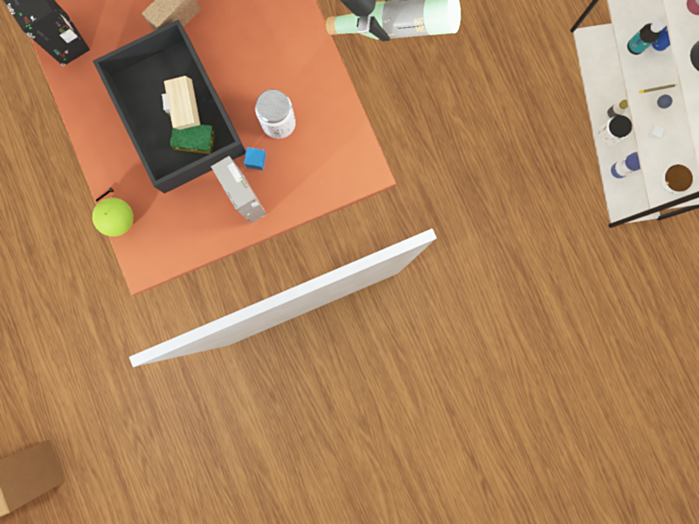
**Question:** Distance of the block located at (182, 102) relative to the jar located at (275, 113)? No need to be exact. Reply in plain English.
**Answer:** The segment joining the jar located at (275, 113) and the block located at (182, 102) has a length of 0.2 m.

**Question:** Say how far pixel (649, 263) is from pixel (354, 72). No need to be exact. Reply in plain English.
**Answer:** Measured in 3D, the distance from pixel (649, 263) to pixel (354, 72) is 1.2 m.

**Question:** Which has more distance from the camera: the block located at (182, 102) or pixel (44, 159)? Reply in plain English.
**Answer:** Of pixel (44, 159) and the block located at (182, 102), the one with the larger depth is pixel (44, 159).

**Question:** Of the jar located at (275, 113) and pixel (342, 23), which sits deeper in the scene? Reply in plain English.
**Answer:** Between the jar located at (275, 113) and pixel (342, 23), the more distant from the lens is the jar located at (275, 113).

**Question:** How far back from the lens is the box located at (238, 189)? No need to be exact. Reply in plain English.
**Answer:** The box located at (238, 189) appears at a camera distance of 1.2 m.

